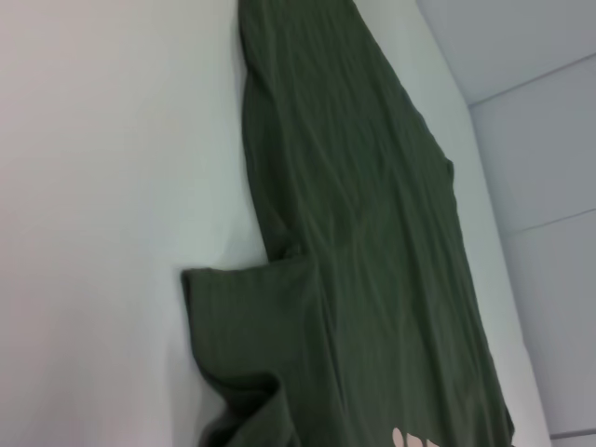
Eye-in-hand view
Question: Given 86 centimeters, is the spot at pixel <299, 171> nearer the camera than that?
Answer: yes

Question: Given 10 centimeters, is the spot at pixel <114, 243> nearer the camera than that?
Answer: no

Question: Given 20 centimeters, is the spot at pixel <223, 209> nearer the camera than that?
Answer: no

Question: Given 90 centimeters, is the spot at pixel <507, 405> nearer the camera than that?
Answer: yes

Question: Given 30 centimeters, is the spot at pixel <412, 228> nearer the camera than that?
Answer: no

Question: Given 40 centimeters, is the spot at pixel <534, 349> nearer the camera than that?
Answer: no

